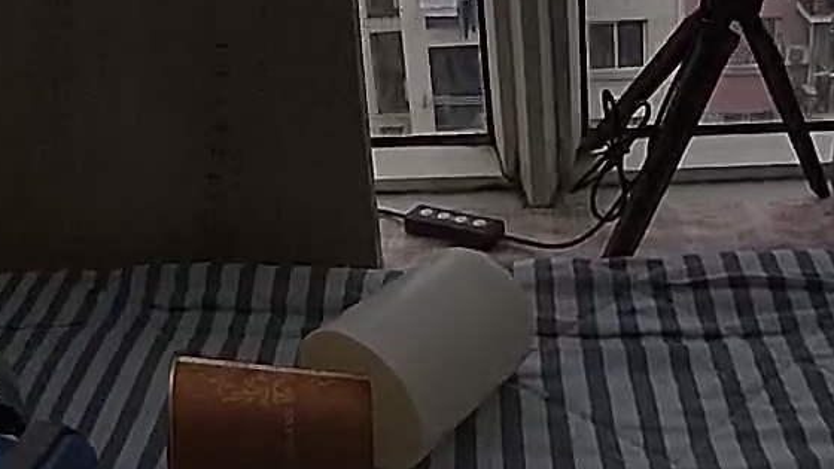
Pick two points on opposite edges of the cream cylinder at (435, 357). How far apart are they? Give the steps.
Actual size ~ 6.9 cm
Endpoints: (382, 289), (476, 409)
Size in the image = sqrt((476 - 382)**2 + (409 - 289)**2) = 152 px
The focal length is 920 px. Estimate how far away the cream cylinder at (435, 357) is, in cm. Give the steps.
Distance from the camera = focal length * actual size / size in the image = 920 * 6.9 / 152 = 41.8 cm
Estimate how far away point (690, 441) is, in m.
0.401
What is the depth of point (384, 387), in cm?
37.4
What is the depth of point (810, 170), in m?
0.610
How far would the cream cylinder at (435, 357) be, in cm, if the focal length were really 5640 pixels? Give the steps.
Distance from the camera = focal length * actual size / size in the image = 5640 * 6.9 / 152 = 256.0 cm
